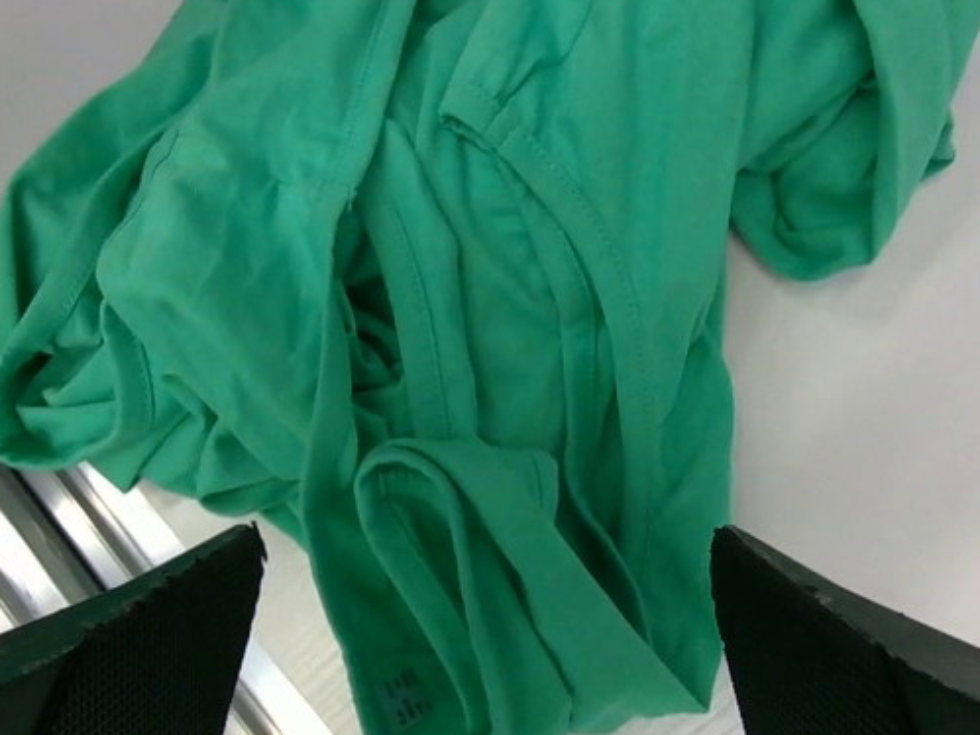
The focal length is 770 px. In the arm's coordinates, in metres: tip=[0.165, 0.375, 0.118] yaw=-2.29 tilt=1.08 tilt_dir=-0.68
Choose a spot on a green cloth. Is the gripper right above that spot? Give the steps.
Green cloth: at (364, 274)
Going straight down, the gripper lands at: (498, 556)
Gap right in the image ≈ -0.039 m
Gap up in the image ≈ 0.081 m
Image right, in the arm's axes = (cos(yaw), sin(yaw)) = (cos(-2.29), sin(-2.29)) = (-0.659, -0.752)
Image up, in the arm's axes = (-sin(yaw), cos(yaw)) = (0.752, -0.659)
Move = gap right × image right + gap up × image up = -0.039 × (-0.659, -0.752) + 0.081 × (0.752, -0.659) = (0.087, -0.024) m
Target = tip + move = (0.165, 0.375) + (0.087, -0.024) = (0.252, 0.351) m
Length of the move = √(0.087² + (-0.024)²) = 0.090 m
Lined up (within 0.02 m)? 0.090 ≥ 0.02, so no
